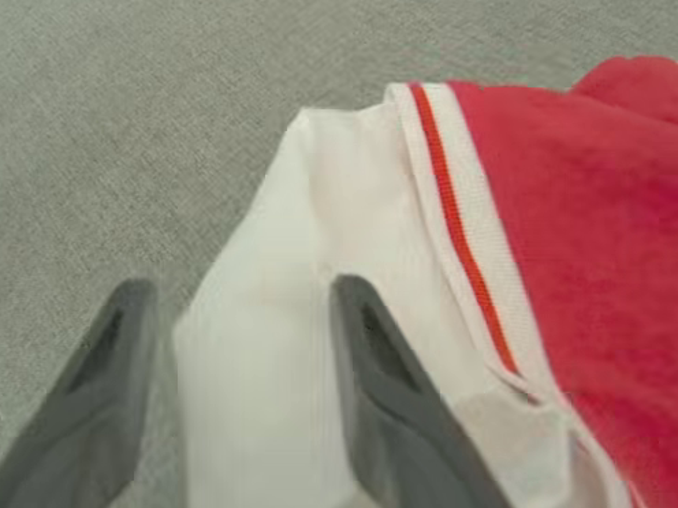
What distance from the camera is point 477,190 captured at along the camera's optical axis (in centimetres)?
16.2

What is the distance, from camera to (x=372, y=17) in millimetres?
254

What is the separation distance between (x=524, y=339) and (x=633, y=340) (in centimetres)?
2.1

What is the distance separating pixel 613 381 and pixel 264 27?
0.621 feet

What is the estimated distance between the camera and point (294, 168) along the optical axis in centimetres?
16.1

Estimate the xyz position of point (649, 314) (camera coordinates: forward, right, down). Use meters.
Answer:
(0.143, 0.063, 0.012)

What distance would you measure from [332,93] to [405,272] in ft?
0.314

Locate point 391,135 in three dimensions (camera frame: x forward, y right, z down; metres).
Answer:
(0.170, 0.012, -0.029)

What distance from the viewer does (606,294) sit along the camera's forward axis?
0.145 m

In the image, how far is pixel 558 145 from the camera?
0.164 meters

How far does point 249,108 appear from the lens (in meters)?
0.224

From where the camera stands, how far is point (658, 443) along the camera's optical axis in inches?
4.80

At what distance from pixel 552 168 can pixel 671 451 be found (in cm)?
6.9

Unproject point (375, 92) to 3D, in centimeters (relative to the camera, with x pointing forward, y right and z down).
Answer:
(21.9, 1.1, -5.2)

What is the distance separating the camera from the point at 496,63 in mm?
221

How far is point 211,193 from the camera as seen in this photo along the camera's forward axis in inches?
7.76
